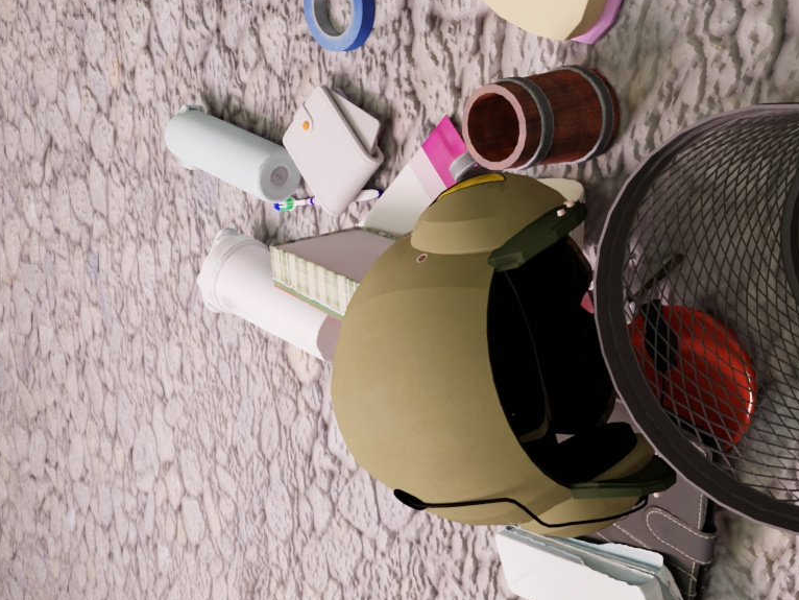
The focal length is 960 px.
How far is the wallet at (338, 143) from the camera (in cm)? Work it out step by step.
Edge pixels: (377, 118), (317, 205)
True span across the line of sight ≈ 11.0 cm
Apparent span = √((377 - 317)² + (205 - 118)²) = 106 px
Distance = focal length · true span / apparent span = 960 · 11.0 / 106 = 99.6 cm
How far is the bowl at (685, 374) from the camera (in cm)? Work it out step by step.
Edge pixels: (628, 325), (755, 404)
True span across the line of sight ≈ 11.8 cm
Apparent span = √((755 - 628)² + (404 - 325)²) = 150 px
Distance = focal length · true span / apparent span = 960 · 11.8 / 150 = 75.5 cm
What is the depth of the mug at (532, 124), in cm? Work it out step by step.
Edge pixels: (463, 134), (619, 106)
True span across the line of sight ≈ 12.9 cm
Apparent span = √((619 - 463)² + (134 - 106)²) = 158 px
Distance = focal length · true span / apparent span = 960 · 12.9 / 158 = 78.4 cm
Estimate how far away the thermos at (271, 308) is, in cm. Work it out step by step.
Edge pixels: (202, 263), (339, 325)
True span across the line of sight ≈ 17.4 cm
Apparent span = √((339 - 202)² + (325 - 263)²) = 150 px
Distance = focal length · true span / apparent span = 960 · 17.4 / 150 = 111.4 cm
